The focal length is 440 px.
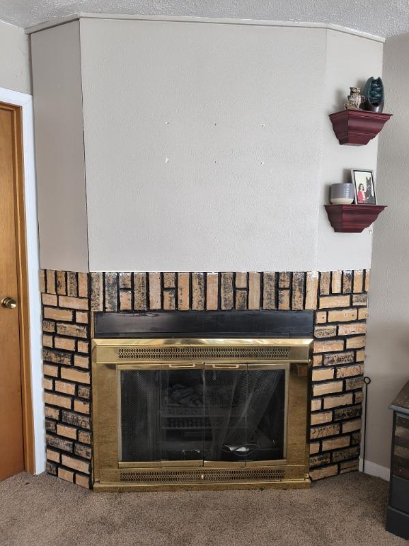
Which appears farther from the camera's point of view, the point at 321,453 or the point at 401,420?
the point at 321,453

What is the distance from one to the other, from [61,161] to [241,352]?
1.30m

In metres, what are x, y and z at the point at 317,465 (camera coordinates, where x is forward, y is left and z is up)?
(2.35, -0.60, -1.02)

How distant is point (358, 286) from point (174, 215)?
1.03m

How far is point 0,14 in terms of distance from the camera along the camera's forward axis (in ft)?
6.73

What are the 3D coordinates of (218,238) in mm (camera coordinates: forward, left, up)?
(2174, -70, 170)

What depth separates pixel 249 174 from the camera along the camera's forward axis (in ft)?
7.06

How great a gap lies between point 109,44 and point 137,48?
0.42 feet

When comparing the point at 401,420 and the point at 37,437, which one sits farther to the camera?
the point at 37,437

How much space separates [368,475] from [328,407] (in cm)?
47

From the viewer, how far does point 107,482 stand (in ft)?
7.47

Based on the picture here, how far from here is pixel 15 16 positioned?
2.06m

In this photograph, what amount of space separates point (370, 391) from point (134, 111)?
1891 mm

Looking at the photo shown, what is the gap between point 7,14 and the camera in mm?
2049

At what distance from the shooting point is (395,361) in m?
2.33

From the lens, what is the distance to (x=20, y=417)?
241cm

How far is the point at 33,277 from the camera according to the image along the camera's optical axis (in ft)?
7.64

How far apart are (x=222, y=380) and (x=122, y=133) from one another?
4.29 ft

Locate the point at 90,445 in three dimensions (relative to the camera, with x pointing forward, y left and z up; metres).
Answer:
(2.28, 0.58, -0.88)

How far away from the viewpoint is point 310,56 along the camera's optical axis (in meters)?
2.11
